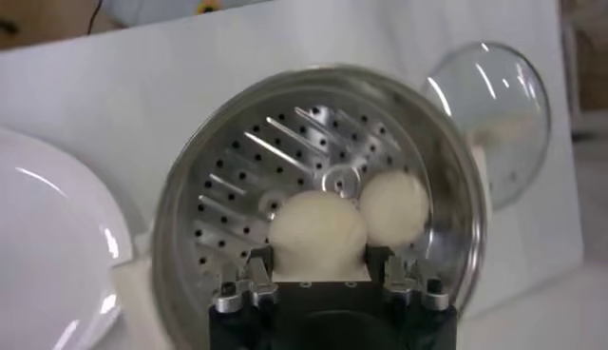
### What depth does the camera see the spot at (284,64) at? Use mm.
452

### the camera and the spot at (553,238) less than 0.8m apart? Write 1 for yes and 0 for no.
1

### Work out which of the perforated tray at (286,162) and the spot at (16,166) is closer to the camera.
perforated tray at (286,162)

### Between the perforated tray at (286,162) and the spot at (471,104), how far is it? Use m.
0.392

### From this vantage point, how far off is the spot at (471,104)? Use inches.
21.0

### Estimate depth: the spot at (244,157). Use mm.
304

